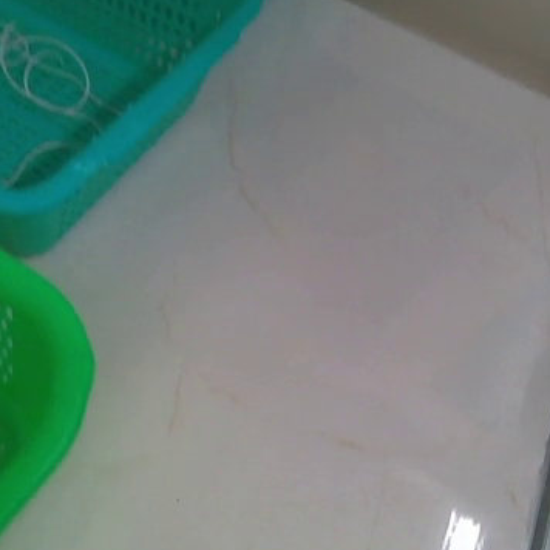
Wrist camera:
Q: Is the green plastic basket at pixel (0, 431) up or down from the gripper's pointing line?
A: Down.
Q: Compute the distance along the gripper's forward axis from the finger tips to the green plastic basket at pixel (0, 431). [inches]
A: 7.6 inches.
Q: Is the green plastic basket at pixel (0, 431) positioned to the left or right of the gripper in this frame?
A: Left.
